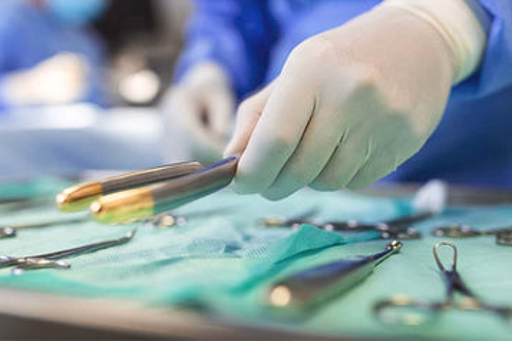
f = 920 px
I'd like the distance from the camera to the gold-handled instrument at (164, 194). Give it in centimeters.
49.9 cm
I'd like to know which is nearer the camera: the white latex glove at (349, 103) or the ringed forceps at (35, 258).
the ringed forceps
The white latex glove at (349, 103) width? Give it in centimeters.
10.6 cm
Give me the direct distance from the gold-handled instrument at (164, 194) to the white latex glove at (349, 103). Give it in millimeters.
170 mm
